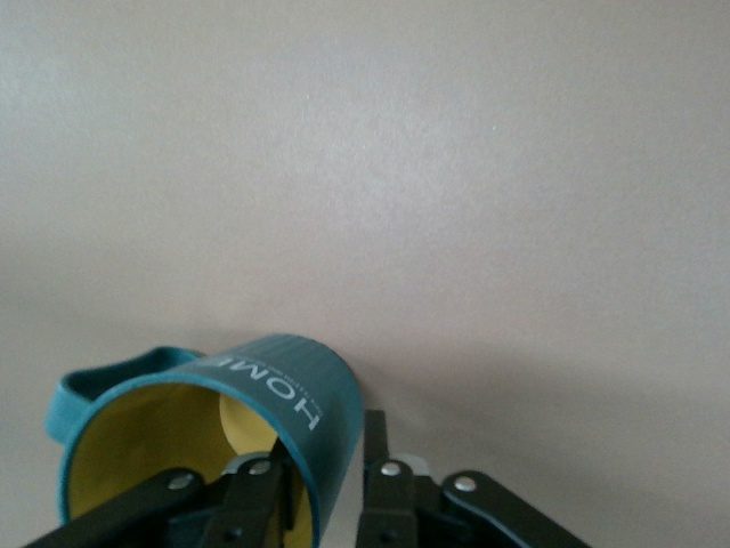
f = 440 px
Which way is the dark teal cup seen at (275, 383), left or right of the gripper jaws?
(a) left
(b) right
(a)
